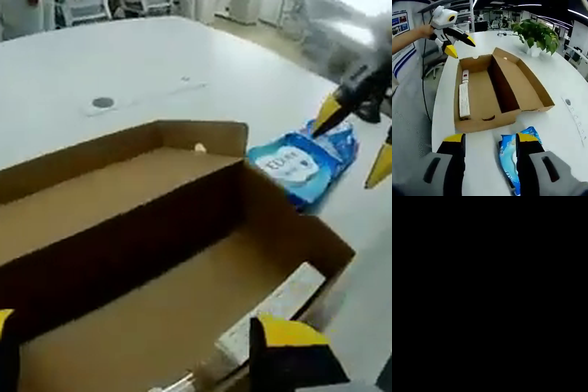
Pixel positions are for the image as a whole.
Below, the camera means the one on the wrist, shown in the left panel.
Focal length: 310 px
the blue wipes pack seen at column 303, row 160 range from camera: 17.0 inches
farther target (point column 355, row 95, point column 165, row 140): point column 165, row 140
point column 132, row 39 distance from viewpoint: 32.4 inches
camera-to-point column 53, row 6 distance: 81.6 inches
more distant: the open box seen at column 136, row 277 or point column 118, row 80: point column 118, row 80
